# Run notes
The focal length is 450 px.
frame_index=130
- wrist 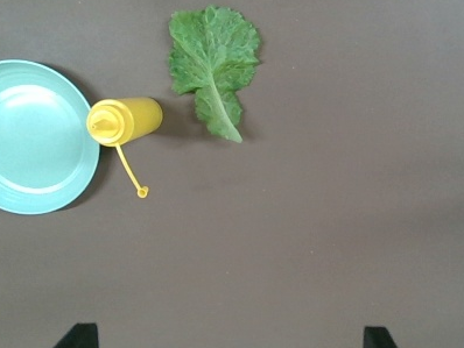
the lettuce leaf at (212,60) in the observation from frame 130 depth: 558 millimetres
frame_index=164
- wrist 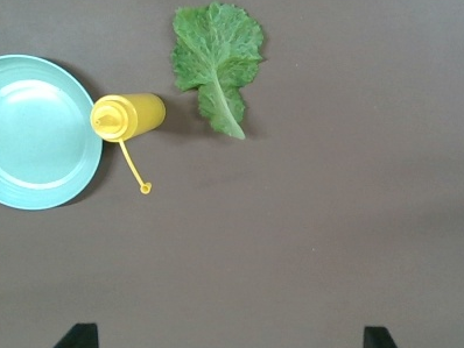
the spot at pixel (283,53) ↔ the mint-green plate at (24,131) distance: 353 millimetres
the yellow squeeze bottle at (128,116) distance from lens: 454 millimetres
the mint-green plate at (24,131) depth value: 607 millimetres
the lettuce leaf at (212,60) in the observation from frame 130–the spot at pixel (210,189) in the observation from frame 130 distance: 170 millimetres
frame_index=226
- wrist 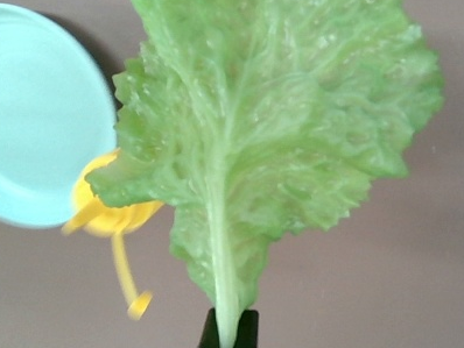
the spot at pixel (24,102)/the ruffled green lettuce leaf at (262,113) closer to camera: the ruffled green lettuce leaf at (262,113)
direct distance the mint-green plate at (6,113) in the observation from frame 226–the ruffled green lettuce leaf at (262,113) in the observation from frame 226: 345 millimetres
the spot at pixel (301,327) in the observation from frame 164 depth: 644 millimetres
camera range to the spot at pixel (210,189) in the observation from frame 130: 612 millimetres
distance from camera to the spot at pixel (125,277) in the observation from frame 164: 648 millimetres
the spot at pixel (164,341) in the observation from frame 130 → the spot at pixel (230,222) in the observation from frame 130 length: 206 millimetres
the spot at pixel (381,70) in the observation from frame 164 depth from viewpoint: 562 millimetres
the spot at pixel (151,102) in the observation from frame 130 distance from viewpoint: 568 millimetres
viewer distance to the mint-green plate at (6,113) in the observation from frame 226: 427 millimetres
